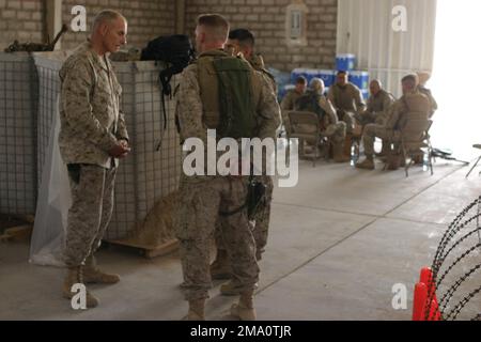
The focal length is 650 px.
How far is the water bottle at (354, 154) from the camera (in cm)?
861.7
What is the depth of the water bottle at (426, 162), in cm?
825.8
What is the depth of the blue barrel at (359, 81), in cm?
1017.2
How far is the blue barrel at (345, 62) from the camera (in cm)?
1047.7
